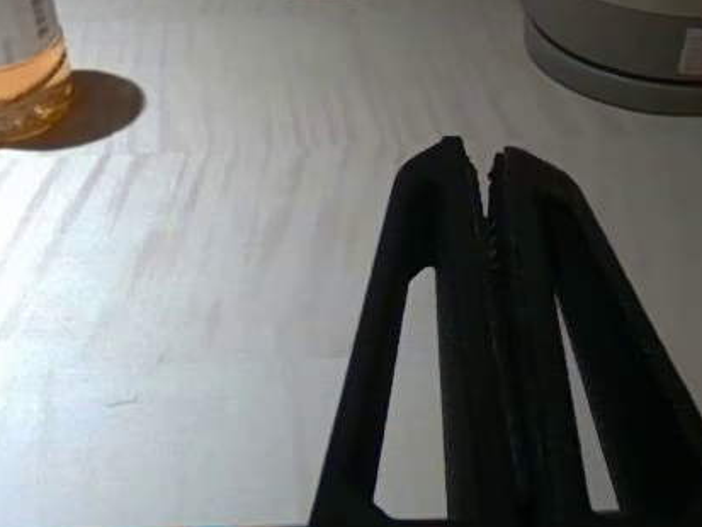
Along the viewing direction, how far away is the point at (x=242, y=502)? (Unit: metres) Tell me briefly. In camera coordinates, the point at (x=242, y=502) has a depth of 0.337 metres.
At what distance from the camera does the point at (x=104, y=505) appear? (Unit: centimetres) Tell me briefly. The point at (x=104, y=505) sits 33.8 centimetres from the camera.
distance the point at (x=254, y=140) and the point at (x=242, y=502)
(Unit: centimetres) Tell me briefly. From the point at (x=254, y=140) to the point at (x=242, y=502) it is 19.9 centimetres.
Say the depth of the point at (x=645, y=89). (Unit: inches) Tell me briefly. The point at (x=645, y=89) has a depth from the camera of 19.1 inches.
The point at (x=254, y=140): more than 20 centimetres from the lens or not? Yes.
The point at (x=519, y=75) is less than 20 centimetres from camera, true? No.
